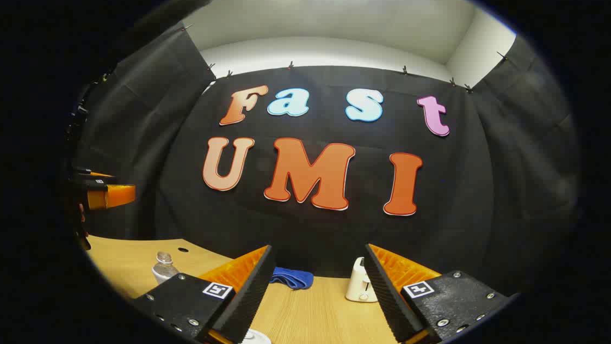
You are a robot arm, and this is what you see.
Less than 2000 millimetres between the lens and the spot at (x=310, y=75)?
1: Yes
2: No
1
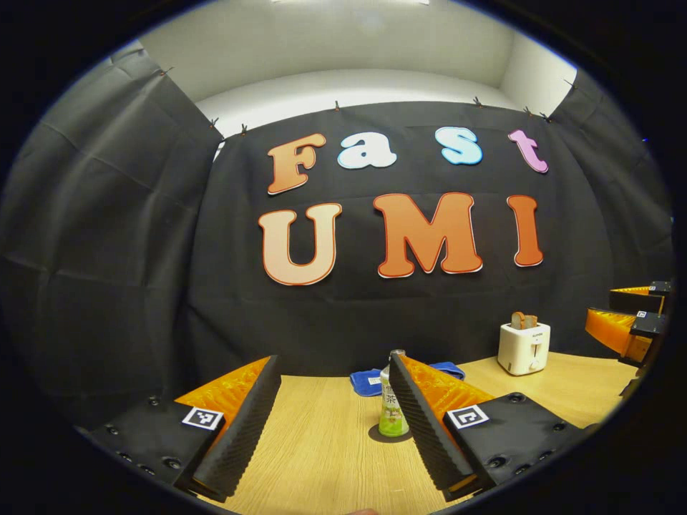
Less than 460 millimetres between the lens and the spot at (x=325, y=109)?
1: No
2: Yes
1
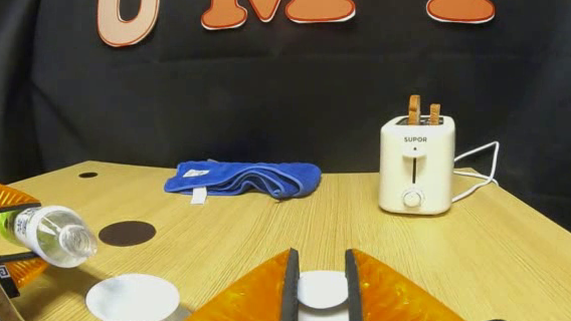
Less than 200 millimetres between the lens and the spot at (x=569, y=215)?
1: No
2: Yes
1
